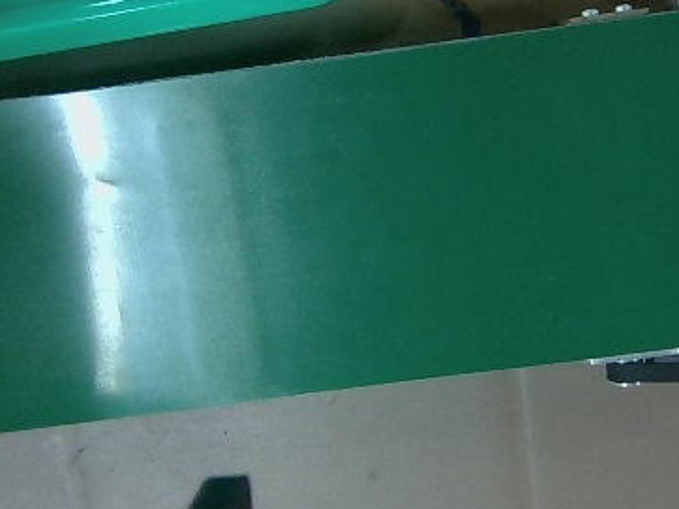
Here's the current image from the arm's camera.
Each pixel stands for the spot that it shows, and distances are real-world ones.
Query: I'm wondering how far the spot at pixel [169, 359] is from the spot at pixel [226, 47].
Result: Around 0.155 m.
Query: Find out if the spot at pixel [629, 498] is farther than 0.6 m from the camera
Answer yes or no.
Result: No.
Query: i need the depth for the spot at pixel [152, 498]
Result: Around 0.509 m.
